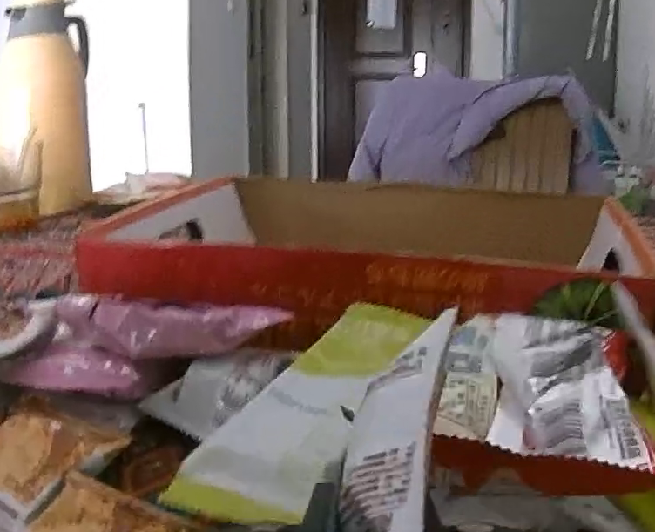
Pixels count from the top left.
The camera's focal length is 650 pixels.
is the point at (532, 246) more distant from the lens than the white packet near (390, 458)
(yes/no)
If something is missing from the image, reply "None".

Yes

